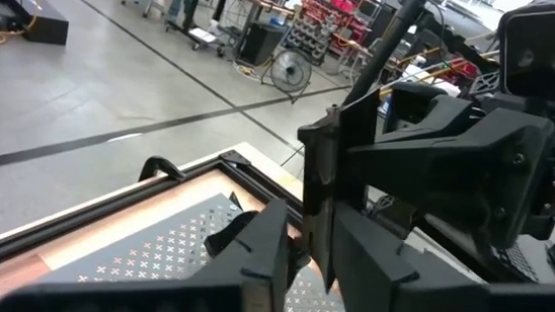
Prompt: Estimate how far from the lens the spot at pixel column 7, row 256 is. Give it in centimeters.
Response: 40.0 centimeters

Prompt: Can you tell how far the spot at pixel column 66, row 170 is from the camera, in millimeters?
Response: 1718 millimeters

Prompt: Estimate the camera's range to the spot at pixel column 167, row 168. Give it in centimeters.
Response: 63.5 centimeters

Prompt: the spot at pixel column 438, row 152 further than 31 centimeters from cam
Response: Nope

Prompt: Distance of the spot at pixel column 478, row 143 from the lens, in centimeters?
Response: 13.8 centimeters

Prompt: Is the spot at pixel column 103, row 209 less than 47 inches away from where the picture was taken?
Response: Yep

